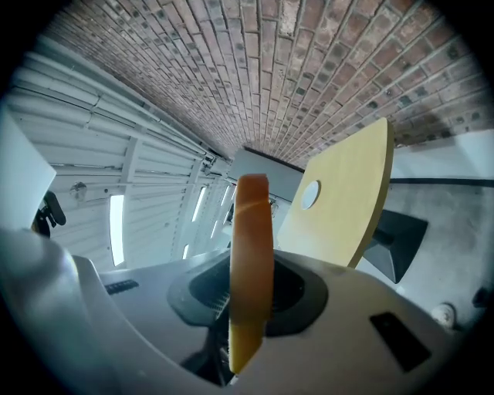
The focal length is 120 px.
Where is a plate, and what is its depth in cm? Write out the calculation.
Location: (309, 194)
Edge pixels: (304, 209), (316, 180)
Span in the image = sqrt((316 - 304)**2 + (209 - 180)**2) = 31 px
Physical span ~ 15.3 cm
Depth = focal length * physical span / span in the image = 120 * 15.3 / 31 = 59.2 cm
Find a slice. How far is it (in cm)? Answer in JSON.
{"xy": [251, 254], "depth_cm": 6.8}
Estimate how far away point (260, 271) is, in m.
0.063
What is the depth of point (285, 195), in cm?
179.7
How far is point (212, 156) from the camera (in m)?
3.306
